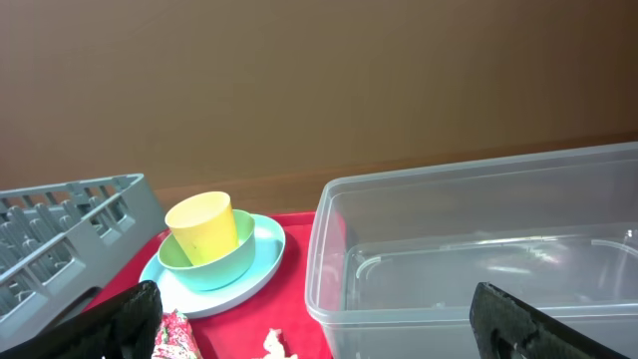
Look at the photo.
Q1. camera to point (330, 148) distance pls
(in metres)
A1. 0.619

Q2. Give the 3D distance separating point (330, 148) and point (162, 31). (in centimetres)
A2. 36.0

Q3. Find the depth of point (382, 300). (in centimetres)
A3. 31.8

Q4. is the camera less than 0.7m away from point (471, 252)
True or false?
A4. true

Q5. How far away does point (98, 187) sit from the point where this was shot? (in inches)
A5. 20.8

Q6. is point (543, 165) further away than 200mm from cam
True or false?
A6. true

